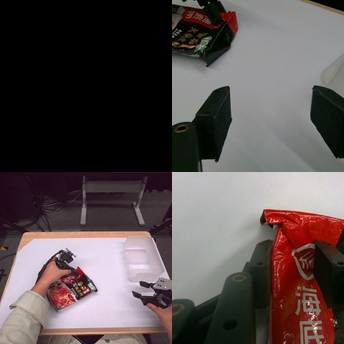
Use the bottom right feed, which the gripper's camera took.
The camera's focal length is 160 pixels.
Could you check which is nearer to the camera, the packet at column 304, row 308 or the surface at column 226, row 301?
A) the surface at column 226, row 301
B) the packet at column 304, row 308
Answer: A
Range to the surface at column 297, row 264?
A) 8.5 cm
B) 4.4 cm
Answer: A
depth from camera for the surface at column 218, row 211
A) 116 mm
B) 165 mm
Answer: A
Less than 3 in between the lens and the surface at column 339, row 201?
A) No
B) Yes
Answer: A
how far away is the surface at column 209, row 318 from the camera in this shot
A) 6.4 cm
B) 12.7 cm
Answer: A
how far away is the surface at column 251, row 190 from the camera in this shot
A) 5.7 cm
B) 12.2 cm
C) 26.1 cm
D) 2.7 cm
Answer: B
